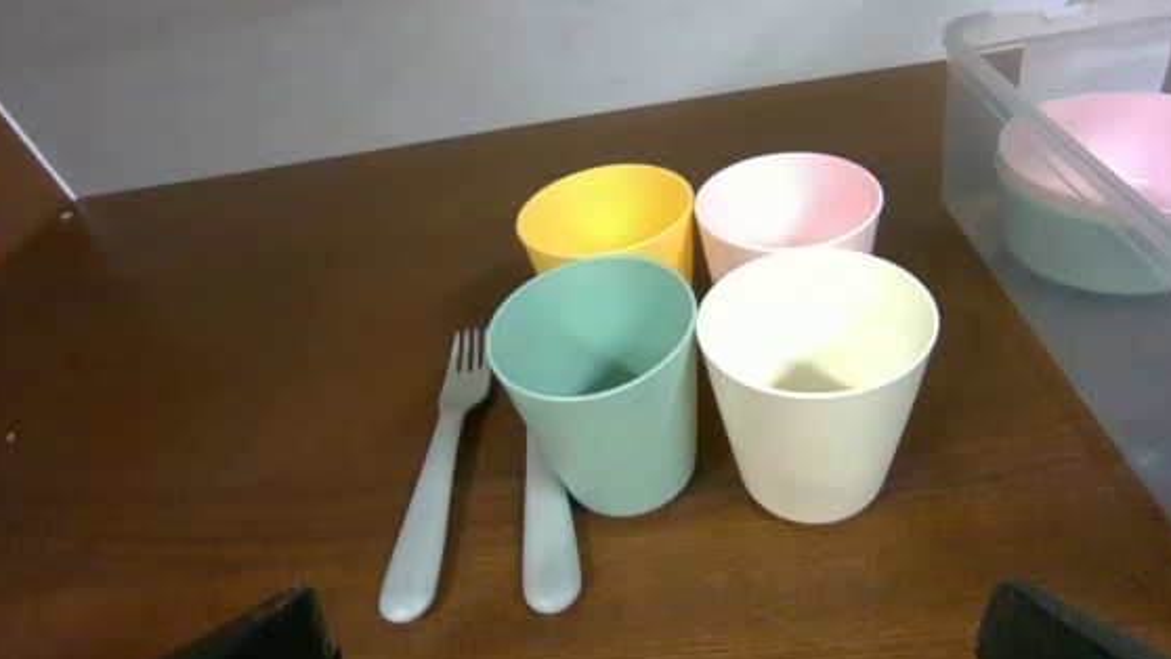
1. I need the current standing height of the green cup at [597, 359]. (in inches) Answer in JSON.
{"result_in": 3.3}
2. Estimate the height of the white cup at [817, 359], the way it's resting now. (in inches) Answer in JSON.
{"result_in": 3.3}
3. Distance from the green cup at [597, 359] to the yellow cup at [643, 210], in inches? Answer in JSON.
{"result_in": 3.3}
